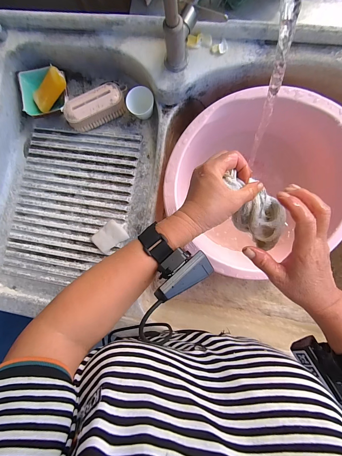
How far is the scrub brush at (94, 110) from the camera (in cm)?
47.5
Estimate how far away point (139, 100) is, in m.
0.44
